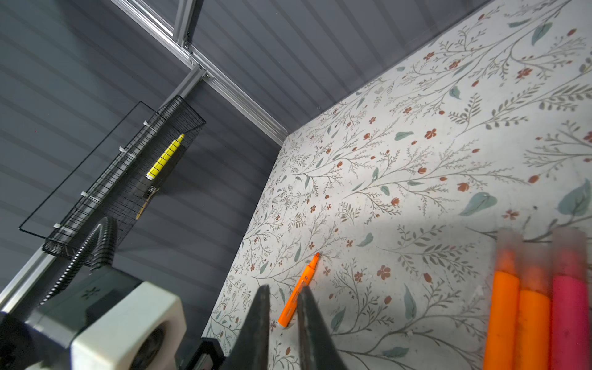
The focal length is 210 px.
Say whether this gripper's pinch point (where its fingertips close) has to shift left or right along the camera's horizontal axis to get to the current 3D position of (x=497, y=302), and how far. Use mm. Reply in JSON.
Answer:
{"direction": "right", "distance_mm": 167}

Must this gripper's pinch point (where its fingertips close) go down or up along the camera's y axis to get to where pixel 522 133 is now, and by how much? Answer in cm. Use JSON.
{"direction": "up", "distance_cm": 9.7}

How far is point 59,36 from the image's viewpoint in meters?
0.518

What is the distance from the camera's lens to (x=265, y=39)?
580 mm

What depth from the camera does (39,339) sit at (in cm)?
7.9

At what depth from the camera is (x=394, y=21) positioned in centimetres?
44.7

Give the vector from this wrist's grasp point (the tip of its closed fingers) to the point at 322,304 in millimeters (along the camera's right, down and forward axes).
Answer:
(55, 116, 203)

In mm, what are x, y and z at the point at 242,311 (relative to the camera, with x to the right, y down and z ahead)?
(-91, 259, 439)

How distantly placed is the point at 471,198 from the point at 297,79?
0.552m

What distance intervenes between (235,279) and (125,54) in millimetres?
669

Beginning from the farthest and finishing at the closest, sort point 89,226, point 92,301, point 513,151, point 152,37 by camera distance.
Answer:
point 152,37, point 89,226, point 513,151, point 92,301

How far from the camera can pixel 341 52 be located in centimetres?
53.6

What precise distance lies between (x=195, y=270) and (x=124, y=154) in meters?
0.342

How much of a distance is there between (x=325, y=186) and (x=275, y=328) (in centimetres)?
38.7

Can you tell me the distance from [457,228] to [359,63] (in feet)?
1.529

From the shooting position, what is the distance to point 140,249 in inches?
20.70

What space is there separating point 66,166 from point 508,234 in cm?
76.4

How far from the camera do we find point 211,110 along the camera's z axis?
28.14 inches

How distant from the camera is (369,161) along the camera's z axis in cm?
37.6

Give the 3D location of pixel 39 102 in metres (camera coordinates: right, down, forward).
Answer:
(-0.564, -0.169, 0.473)

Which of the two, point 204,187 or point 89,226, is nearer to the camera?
point 89,226

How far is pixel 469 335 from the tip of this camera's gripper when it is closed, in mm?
188

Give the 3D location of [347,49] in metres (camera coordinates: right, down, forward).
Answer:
(0.159, -0.312, 0.525)

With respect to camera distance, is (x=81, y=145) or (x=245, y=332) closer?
(x=245, y=332)

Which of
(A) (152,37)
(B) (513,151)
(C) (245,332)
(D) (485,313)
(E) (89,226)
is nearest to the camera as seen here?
(C) (245,332)

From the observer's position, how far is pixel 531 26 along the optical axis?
10.57 inches

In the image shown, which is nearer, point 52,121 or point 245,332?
point 245,332
